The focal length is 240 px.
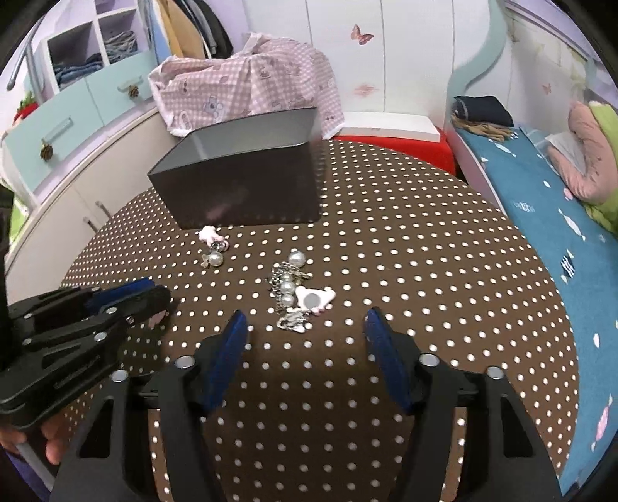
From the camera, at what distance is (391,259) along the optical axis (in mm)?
157

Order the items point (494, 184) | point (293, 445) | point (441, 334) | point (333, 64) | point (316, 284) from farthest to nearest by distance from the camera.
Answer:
point (333, 64) → point (494, 184) → point (316, 284) → point (441, 334) → point (293, 445)

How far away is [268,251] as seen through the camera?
0.586ft

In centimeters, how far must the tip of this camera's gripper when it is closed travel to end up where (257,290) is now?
4.6

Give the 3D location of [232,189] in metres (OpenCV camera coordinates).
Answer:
(-0.055, -0.052, 0.172)

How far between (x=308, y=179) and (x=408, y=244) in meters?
0.085

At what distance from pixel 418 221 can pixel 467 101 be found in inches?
48.77

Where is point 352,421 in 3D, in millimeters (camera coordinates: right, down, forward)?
(24, 83, 98)

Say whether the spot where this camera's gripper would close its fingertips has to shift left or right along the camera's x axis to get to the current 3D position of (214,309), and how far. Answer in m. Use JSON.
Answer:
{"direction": "left", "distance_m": 0.063}

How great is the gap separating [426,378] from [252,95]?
30.36 inches

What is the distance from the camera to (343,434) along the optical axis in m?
0.094

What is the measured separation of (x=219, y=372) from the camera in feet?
0.245

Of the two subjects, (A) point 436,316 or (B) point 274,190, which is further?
(B) point 274,190

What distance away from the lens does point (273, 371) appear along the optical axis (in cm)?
12.2

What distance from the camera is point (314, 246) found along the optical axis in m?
0.175

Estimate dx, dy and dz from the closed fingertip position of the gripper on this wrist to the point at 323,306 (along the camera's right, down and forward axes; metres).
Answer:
(0.010, -0.008, 0.008)

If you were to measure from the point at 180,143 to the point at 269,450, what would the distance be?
26.9 cm

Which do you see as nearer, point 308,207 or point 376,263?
point 376,263

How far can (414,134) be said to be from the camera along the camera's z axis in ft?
3.225

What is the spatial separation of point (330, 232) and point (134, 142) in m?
0.874

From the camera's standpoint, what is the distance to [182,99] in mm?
650

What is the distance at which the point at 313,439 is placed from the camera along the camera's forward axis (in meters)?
0.095

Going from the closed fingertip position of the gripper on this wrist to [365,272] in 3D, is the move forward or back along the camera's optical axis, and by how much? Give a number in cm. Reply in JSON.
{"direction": "forward", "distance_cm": 2.4}

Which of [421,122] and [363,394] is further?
[421,122]

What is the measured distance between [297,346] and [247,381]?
0.036 meters

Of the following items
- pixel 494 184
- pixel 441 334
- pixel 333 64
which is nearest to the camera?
pixel 441 334

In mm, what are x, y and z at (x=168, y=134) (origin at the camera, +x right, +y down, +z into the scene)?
(-563, -505, 774)
